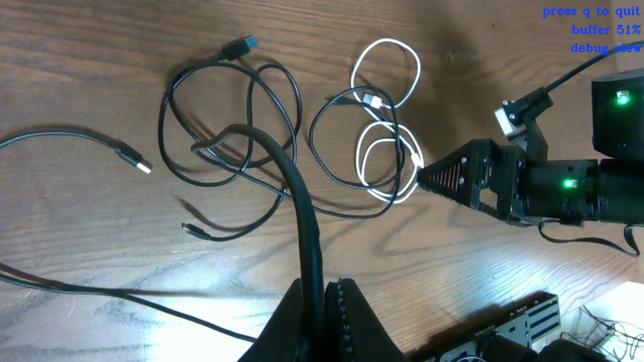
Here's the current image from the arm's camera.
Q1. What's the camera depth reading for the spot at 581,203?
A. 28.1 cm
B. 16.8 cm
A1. A

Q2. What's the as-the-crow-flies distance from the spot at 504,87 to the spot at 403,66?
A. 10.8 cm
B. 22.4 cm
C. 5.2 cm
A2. B

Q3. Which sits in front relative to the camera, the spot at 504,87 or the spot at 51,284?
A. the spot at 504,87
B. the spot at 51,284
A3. B

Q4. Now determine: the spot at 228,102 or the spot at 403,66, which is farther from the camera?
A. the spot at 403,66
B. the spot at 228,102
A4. A

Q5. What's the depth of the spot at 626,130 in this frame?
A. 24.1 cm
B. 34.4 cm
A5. A

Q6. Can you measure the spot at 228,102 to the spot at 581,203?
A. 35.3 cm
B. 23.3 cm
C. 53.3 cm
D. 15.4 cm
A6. A

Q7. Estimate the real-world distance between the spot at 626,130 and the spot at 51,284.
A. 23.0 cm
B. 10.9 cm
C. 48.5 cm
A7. C

